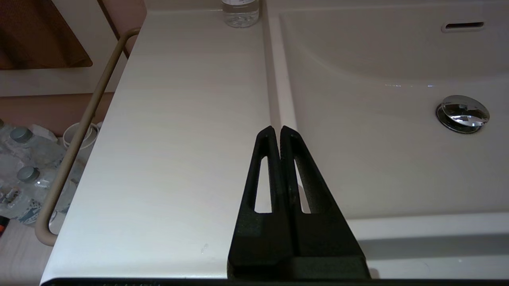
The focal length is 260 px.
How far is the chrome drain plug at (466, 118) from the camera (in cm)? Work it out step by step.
Real size: about 6.9 cm
Edge pixels: (444, 99), (479, 129)
Size in pixels = sqrt((479 - 444)^2 + (129 - 99)^2) = 46 px
Depth = focal length * real size / size in pixels = 260 * 6.9 / 46 = 39.0 cm
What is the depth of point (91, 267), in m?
0.248
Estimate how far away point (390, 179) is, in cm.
35.3
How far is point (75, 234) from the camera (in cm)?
26.7
